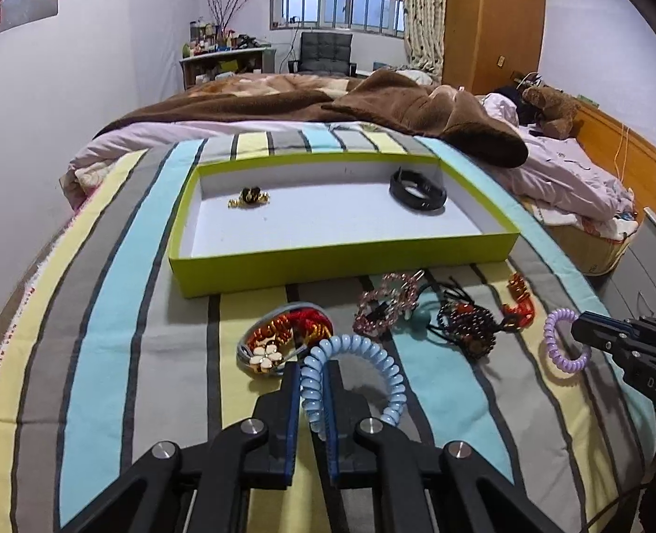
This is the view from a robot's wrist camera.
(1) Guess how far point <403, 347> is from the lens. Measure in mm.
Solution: The camera is 164 millimetres from point <403, 347>.
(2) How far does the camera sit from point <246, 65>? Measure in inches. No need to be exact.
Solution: Maybe 79 inches.
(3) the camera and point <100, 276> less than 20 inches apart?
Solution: Yes
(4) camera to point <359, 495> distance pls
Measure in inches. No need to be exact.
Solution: Approximately 4 inches.
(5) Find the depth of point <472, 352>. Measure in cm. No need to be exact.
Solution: About 16 centimetres from the camera.
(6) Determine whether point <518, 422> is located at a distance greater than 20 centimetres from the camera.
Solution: No
